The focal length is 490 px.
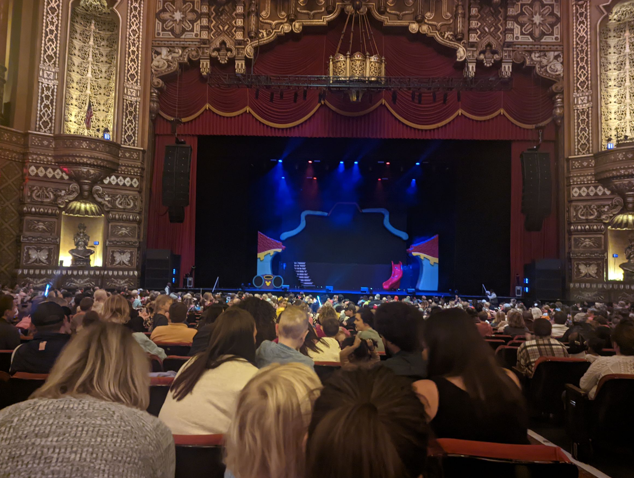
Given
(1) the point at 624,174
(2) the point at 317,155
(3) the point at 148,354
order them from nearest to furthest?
1. (3) the point at 148,354
2. (1) the point at 624,174
3. (2) the point at 317,155

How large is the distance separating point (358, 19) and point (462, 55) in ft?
12.1

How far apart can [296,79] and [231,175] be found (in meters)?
4.37

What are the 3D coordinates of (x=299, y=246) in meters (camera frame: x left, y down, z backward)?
(0.77, 0.34, -21.92)

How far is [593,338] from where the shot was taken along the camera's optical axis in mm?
4983

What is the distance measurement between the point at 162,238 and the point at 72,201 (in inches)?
118

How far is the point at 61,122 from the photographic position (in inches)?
573

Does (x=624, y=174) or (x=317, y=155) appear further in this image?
(x=317, y=155)

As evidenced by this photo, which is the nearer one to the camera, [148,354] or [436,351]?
[436,351]

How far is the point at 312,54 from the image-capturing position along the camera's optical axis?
54.1 feet

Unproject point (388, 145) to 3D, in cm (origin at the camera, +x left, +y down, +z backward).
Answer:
(-261, -341, -1794)

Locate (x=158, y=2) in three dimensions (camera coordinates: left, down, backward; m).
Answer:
(5.32, -7.92, -16.34)

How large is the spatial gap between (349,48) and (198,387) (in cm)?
1537

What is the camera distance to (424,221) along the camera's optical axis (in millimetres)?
20913

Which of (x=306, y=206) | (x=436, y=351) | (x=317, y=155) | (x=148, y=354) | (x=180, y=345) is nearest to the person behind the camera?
(x=436, y=351)

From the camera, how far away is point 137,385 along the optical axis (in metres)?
1.68

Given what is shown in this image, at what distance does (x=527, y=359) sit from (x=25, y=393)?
4532 millimetres

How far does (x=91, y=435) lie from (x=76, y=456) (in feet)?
0.20

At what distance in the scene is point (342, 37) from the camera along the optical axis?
15873 millimetres

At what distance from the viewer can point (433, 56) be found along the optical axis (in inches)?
650

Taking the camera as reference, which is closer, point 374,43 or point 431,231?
point 374,43

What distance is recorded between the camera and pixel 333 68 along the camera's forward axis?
1580 cm

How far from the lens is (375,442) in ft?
3.37
